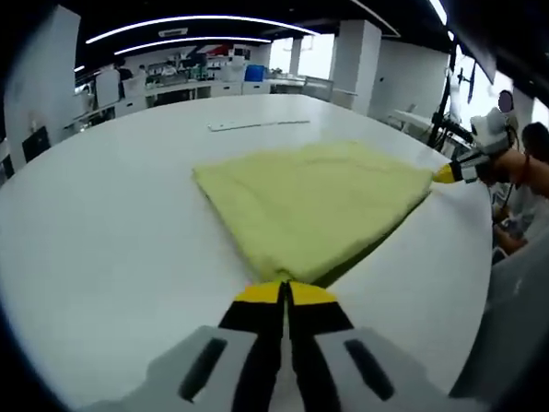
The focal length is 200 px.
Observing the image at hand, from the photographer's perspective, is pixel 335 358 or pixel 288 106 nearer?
pixel 335 358

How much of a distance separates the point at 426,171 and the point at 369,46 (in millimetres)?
4404

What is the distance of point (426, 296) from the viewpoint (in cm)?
12.8

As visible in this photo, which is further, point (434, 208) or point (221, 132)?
point (221, 132)

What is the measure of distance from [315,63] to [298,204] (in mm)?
5906

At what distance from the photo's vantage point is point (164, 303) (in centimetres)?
11.9

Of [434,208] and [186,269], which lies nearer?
[186,269]

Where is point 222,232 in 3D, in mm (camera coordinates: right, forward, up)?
(-51, 185, -26)

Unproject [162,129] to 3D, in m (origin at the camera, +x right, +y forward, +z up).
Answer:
(-0.320, 0.454, 0.214)

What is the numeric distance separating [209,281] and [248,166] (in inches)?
7.35

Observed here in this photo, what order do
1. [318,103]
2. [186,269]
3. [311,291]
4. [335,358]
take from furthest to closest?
[318,103] > [186,269] > [311,291] > [335,358]

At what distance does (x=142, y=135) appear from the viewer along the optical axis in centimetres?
42.5

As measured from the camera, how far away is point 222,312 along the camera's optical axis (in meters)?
0.12

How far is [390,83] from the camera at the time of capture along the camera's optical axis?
3.35m

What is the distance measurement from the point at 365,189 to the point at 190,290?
0.26 m

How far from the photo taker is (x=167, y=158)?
1.014ft

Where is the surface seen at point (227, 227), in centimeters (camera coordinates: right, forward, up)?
(-4.7, 18.8, -2.1)

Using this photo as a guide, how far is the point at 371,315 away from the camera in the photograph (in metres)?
0.12

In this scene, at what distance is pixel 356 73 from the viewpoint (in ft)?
10.18

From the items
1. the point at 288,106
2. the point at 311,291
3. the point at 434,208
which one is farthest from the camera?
the point at 288,106

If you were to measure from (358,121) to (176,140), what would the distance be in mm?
646

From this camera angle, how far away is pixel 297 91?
8.847 ft

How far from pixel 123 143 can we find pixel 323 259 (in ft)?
1.77
